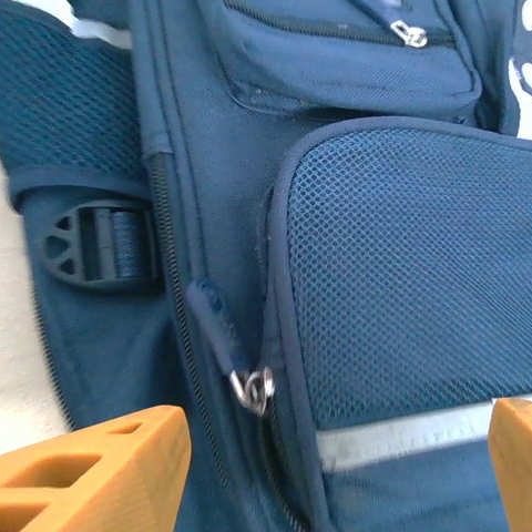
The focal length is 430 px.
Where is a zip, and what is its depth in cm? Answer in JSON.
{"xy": [396, 33], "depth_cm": 18.6}
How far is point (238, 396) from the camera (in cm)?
11.6
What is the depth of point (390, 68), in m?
0.17
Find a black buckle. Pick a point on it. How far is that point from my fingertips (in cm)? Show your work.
Where the fingertips would meet: pixel (334, 420), depth ~ 9.4 cm
Black buckle: pixel (100, 246), depth ~ 13.7 cm
Forward = object depth - fingertip depth = 13.7 - 9.4 = 4.3 cm
Right of the fingertips ~ -7.4 cm
Down from the fingertips ~ -4.0 cm
Total distance = sqrt(forward**2 + right**2 + down**2) = sqrt(4.3**2 + (-7.4)**2 + (-4.0)**2) = 9.4 cm
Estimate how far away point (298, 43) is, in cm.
15.5
